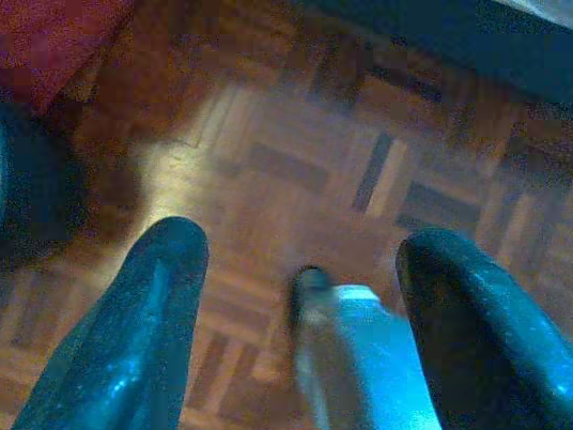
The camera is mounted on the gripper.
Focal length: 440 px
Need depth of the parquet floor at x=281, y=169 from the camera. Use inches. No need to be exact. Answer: around 25 in
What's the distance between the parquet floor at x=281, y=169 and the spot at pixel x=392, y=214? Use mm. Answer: around 182 mm
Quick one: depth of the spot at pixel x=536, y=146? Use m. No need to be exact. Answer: around 0.68 m
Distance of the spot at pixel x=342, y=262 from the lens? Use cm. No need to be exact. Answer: around 66 cm
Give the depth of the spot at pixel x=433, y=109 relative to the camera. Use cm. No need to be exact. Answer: around 66 cm
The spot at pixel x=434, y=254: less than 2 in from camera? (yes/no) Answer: no
